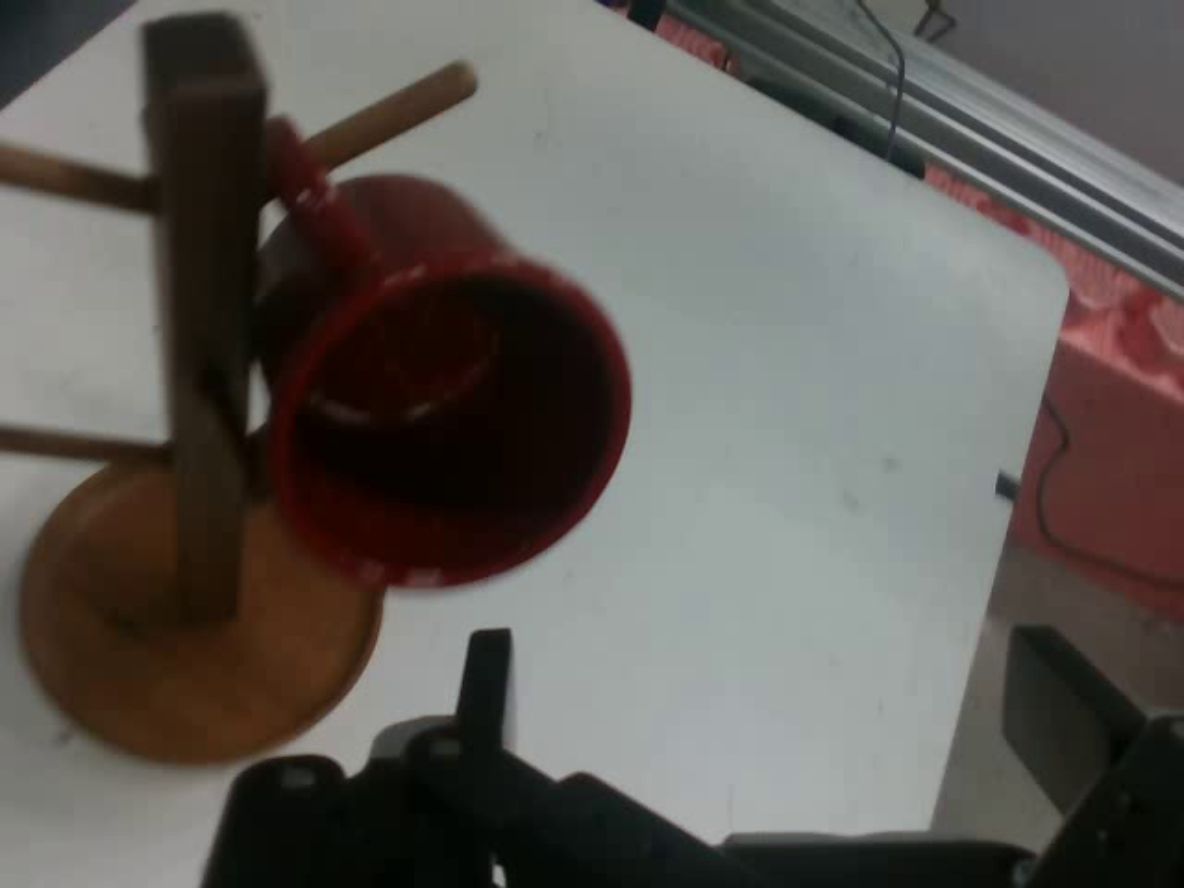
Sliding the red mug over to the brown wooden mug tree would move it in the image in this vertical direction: down.
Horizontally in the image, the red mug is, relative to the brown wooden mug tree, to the right.
